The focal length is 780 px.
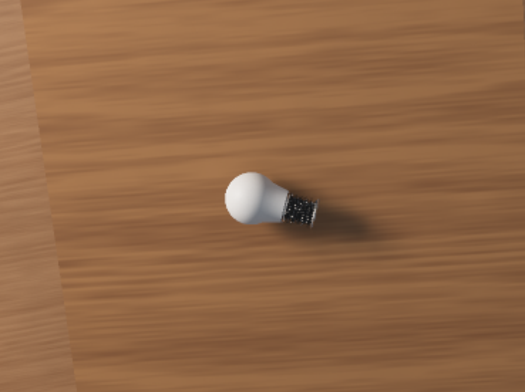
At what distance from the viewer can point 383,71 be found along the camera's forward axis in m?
0.404

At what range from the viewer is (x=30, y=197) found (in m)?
0.446

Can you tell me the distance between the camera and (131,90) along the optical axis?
0.424 m

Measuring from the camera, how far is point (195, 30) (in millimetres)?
412

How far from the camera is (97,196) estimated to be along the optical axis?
0.440 m

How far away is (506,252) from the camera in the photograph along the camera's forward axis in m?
0.418

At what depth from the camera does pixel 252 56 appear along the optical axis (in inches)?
16.19

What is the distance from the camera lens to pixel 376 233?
1.394 ft

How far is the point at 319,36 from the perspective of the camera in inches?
15.92
